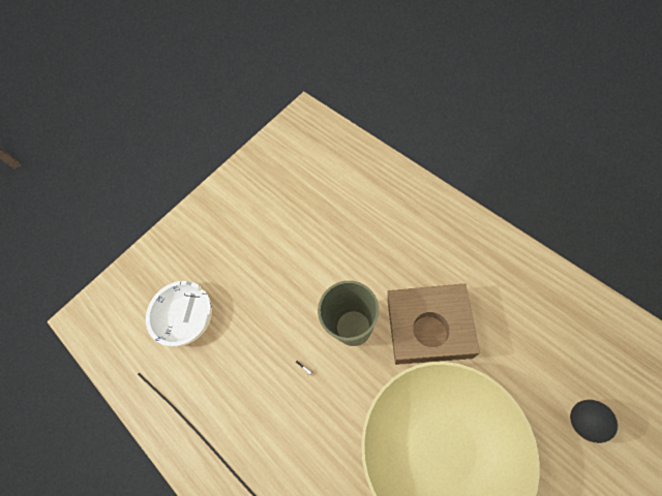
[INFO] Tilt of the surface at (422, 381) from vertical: 40 degrees
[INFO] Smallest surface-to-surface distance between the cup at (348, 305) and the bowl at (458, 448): 0.051 m
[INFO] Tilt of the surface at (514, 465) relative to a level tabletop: 49 degrees
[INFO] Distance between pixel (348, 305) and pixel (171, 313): 0.241 m
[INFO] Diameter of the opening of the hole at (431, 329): 0.041 m
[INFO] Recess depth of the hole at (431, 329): 0.023 m
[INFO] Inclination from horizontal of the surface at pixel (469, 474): 3 degrees
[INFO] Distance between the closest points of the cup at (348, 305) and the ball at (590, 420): 0.227 m
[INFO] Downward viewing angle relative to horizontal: 65 degrees
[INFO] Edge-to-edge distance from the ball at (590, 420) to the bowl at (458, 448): 0.055 m
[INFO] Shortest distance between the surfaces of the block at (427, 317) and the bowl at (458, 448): 0.009 m
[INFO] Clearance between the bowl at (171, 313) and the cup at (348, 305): 0.156 m
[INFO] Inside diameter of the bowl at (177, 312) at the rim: 0.076 m
